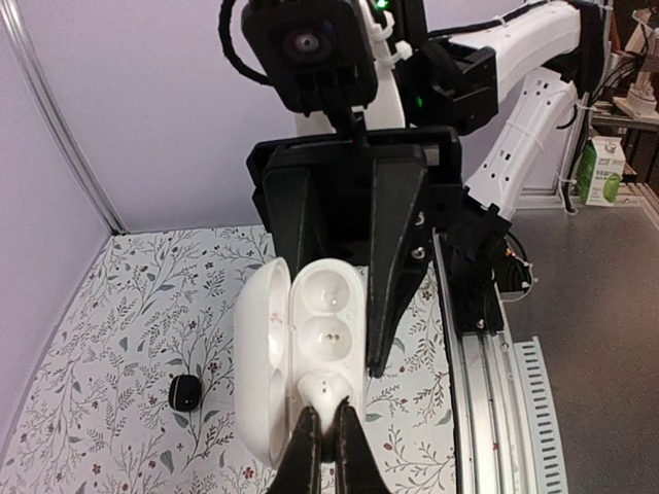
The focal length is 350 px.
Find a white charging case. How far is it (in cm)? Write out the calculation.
Location: (299, 333)
Endpoints: (234, 362), (365, 362)
Apparent size = 365 - 234 = 131 px
Physical size ≈ 3.8 cm
Depth = focal length * physical size / apparent size = 350 * 3.8 / 131 = 10.2 cm
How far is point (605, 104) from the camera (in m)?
0.849
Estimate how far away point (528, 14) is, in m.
0.262
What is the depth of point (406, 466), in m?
0.333
